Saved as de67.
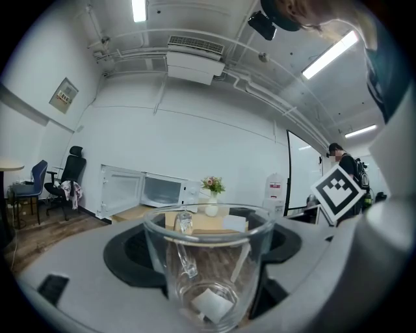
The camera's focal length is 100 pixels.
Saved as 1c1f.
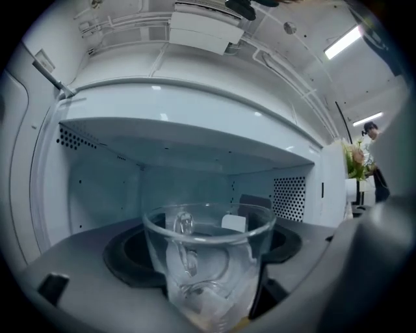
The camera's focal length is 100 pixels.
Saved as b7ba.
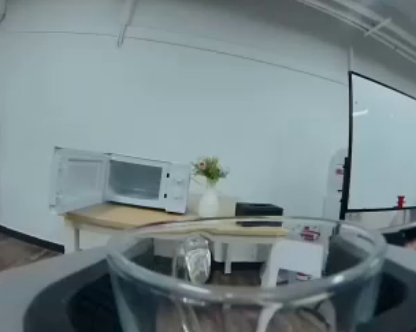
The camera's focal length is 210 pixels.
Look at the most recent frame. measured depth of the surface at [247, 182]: 196 cm
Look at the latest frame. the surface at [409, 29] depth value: 168 cm
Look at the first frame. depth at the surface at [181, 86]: 175 cm
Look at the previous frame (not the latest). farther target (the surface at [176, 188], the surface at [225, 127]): the surface at [176, 188]
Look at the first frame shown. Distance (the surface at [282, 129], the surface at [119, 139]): 374 cm
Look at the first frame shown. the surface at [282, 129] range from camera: 222 cm
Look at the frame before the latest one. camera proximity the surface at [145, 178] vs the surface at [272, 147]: the surface at [272, 147]
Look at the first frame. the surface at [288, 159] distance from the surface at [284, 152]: 23 cm
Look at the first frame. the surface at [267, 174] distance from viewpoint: 188 cm
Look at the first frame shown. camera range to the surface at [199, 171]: 159 cm
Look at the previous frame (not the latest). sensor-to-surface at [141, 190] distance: 26 cm
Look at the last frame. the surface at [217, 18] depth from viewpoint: 191 cm
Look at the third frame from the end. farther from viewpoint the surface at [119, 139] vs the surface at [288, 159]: the surface at [288, 159]
